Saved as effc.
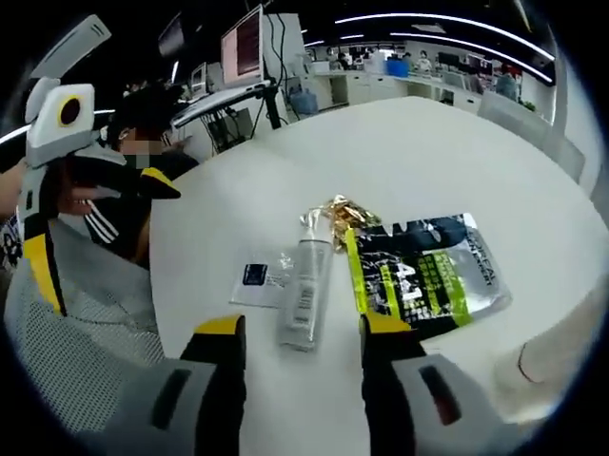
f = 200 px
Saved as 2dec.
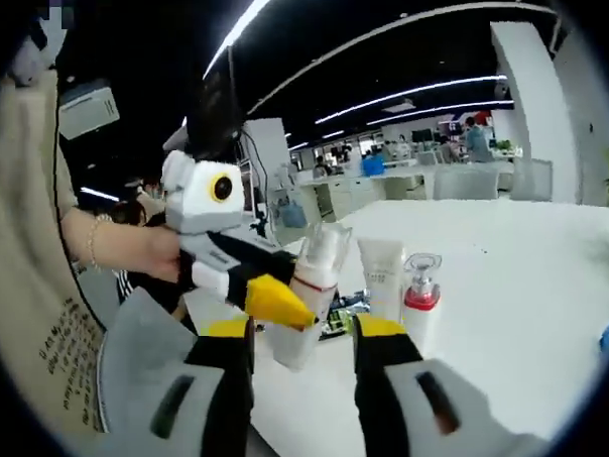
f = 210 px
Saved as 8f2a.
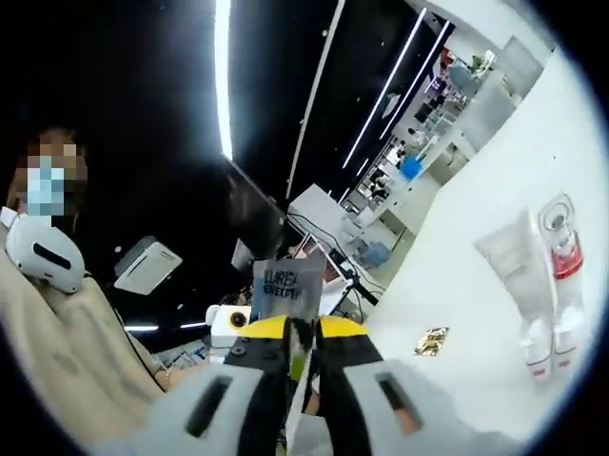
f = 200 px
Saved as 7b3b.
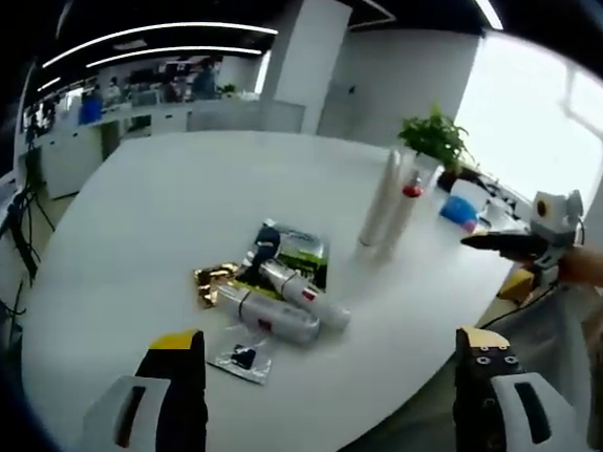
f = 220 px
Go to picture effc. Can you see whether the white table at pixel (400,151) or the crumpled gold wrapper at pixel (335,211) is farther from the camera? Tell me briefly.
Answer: Probably the white table.
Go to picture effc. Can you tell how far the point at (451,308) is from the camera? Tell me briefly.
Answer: Depth: 12 cm.
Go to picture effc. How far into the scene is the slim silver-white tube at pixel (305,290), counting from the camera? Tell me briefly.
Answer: About 13 cm from the camera.
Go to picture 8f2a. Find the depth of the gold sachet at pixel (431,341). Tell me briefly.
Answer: Depth: 28 cm.
